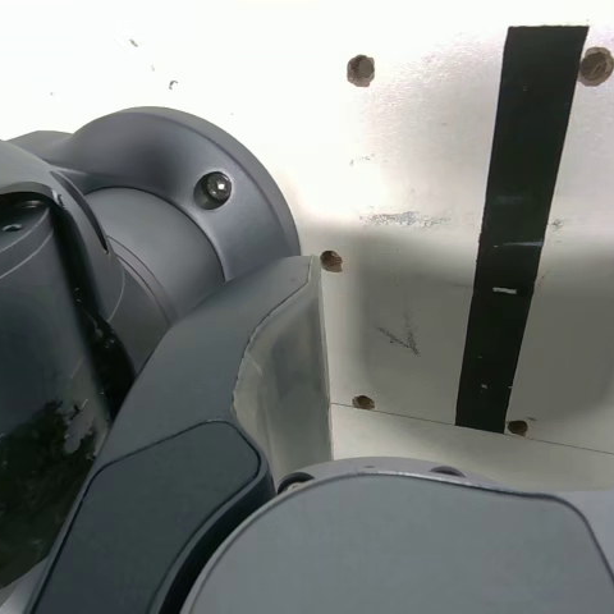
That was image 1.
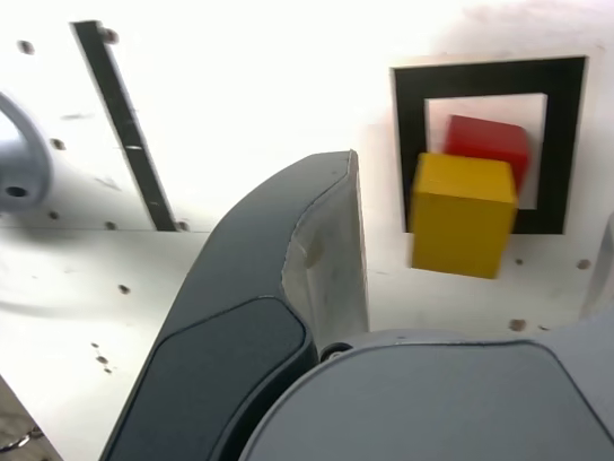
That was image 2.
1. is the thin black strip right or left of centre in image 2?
Left
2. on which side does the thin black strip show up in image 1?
Right
